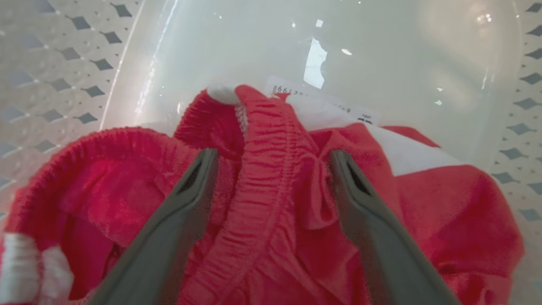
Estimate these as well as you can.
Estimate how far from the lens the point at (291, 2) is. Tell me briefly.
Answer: Close to 14.5cm.
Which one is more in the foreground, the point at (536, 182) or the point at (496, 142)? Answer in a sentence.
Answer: It looks like the point at (536, 182) is nearer.
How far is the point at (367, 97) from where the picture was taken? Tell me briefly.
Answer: Depth: 15.3cm.
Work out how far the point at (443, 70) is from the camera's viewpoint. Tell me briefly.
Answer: Roughly 15.3cm from the viewpoint.
